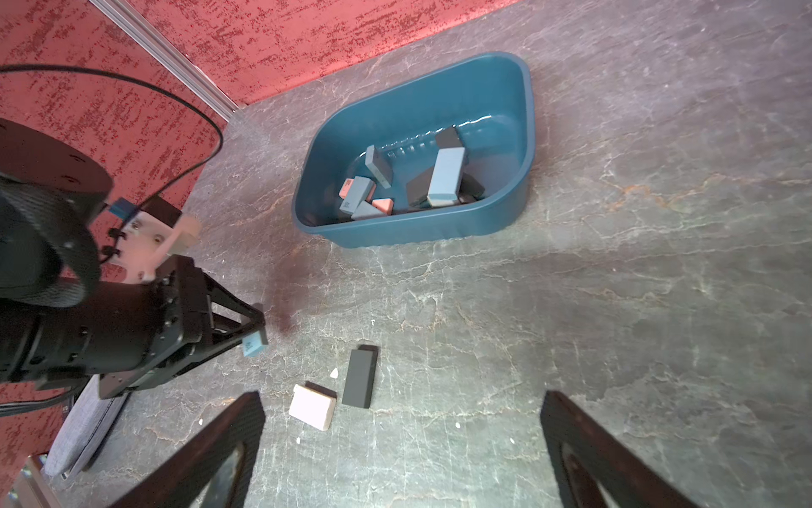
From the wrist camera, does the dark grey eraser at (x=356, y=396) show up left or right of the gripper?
Left, I think.
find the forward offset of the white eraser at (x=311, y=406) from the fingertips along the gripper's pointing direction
11.2 cm forward.
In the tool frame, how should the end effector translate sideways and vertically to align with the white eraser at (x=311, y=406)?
The alignment correction needed for the white eraser at (x=311, y=406) in the tool frame is 8.5 cm left and 15.2 cm down.
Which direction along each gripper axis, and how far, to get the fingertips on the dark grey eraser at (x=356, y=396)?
It's 4.0 cm left, 13.1 cm down and 10.7 cm forward in the gripper's frame.
